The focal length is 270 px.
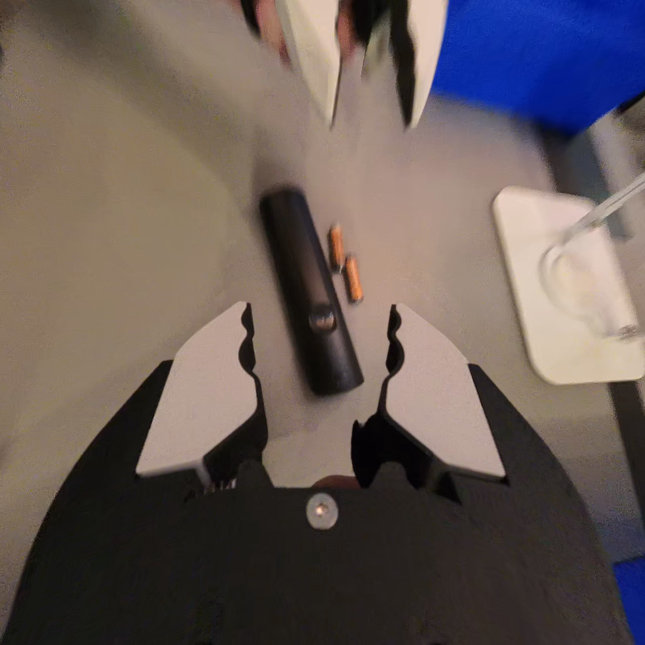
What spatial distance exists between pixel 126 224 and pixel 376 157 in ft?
0.81

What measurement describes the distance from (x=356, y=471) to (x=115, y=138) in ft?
1.09

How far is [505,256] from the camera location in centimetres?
29.9

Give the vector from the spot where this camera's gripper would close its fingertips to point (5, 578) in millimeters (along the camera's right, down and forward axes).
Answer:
(-173, 149, 4)

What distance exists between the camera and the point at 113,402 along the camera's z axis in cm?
17.9

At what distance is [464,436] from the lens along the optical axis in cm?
6.7

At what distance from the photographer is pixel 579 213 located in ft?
1.13

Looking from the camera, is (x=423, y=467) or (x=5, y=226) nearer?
(x=423, y=467)

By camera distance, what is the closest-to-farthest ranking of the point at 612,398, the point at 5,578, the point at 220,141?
the point at 5,578 < the point at 220,141 < the point at 612,398

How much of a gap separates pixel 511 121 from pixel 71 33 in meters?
0.49

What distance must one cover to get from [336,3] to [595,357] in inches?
14.85

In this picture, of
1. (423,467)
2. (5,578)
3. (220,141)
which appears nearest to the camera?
(423,467)

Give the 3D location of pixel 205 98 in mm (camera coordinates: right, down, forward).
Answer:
(-111, -212, 257)

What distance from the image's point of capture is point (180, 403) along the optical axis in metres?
0.07

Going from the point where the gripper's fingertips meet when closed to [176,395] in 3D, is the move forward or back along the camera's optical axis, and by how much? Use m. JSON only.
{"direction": "back", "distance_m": 0.068}

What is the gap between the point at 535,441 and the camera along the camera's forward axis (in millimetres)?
66

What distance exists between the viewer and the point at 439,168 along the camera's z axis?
0.31m

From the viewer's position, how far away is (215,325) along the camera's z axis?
0.10 meters

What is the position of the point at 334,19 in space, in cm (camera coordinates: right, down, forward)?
(0.5, -13.4, 12.0)

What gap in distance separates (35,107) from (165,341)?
218 mm

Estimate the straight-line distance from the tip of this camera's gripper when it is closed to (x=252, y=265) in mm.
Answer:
109

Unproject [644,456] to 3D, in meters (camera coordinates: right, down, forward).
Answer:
(0.332, 0.138, 0.278)

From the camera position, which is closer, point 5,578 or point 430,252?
point 5,578

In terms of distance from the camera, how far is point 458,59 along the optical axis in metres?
0.30

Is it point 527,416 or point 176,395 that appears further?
point 527,416

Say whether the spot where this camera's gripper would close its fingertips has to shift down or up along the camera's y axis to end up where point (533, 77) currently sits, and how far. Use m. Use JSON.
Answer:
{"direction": "up", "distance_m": 0.281}

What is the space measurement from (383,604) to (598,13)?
703 mm
